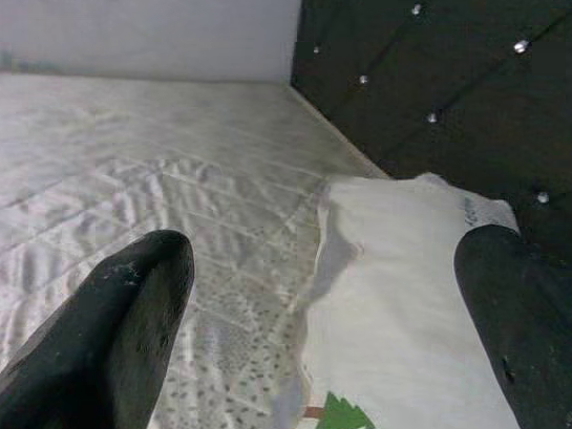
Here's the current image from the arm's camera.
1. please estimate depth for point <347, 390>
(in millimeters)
365 mm or so.
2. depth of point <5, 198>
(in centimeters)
I'd say 71.8 cm.
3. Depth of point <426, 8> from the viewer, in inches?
Roughly 32.8 in from the viewpoint.
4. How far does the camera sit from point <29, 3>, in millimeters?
Point <29, 3> sits about 1091 mm away.
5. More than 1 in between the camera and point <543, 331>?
Yes.
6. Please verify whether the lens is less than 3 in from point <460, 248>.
No.
